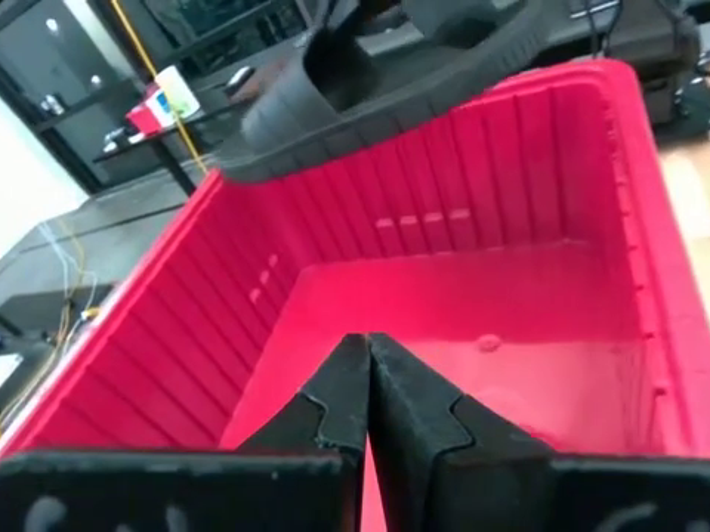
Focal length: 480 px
Q1. So how far away from us is point (207,49) in this picture in mm? Answer in a sentence.
A1. It's 4012 mm away.

Q2. Point (638,337) — depth in mm? Tell me briefly.
A2. Close to 277 mm.

Q3. Distance of point (305,141) from the lens in mm? Tell me briefly.
A3. About 342 mm.

Q4. Which is closer: point (299,268), point (133,356)? Answer in a sentence.
A4. Point (133,356) is closer to the camera.

Q5. Which is further off, point (558,331) or point (110,339)? Tell me briefly.
A5. Point (558,331), by depth.

